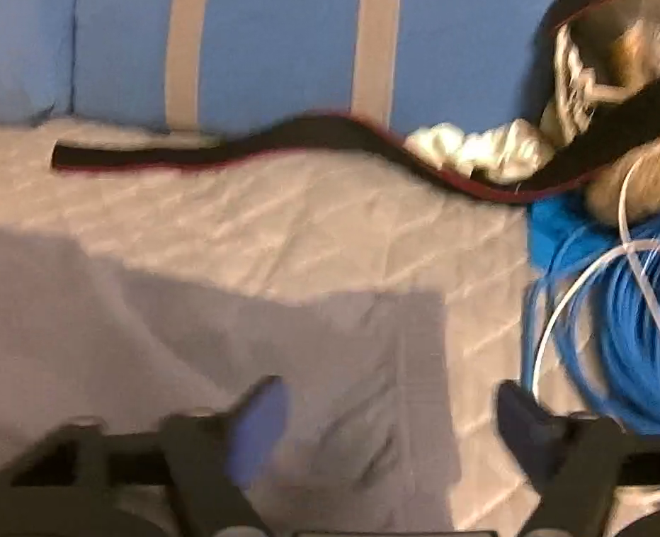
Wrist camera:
**Question:** What distance separates point (489, 93) from the camera? Reply in plain English.
**Answer:** In this image, the depth of point (489, 93) is roughly 0.497 m.

**Question:** What distance separates point (146, 288) from the camera? Reply in plain English.
**Answer:** In this image, the depth of point (146, 288) is roughly 0.331 m.

**Question:** What distance separates point (14, 144) from the camera? Reply in plain English.
**Answer:** In this image, the depth of point (14, 144) is roughly 0.580 m.

**Question:** What distance separates point (464, 453) from the camera? Reply in plain English.
**Answer:** In this image, the depth of point (464, 453) is roughly 0.278 m.

**Question:** What distance separates point (622, 343) from the camera? Reply in plain English.
**Answer:** In this image, the depth of point (622, 343) is roughly 0.323 m.

